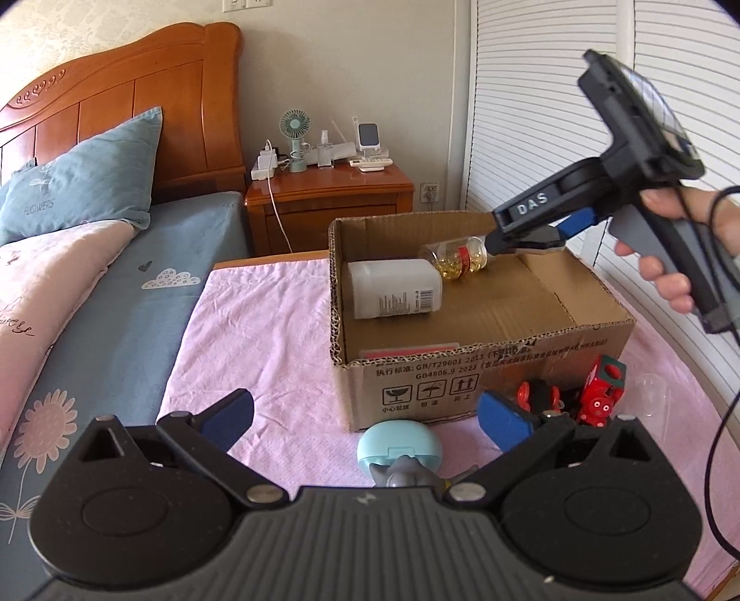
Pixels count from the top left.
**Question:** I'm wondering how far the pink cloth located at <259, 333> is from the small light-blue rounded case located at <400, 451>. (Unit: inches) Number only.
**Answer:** 7.8

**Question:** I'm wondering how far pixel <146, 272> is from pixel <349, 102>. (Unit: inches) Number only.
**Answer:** 36.1

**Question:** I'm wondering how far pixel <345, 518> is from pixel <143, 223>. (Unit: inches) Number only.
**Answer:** 37.7

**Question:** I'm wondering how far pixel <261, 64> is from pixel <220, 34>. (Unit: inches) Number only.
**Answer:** 7.8

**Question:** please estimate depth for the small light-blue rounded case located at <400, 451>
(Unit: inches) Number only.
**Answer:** 8.5

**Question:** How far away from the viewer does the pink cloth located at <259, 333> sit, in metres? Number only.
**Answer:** 0.346

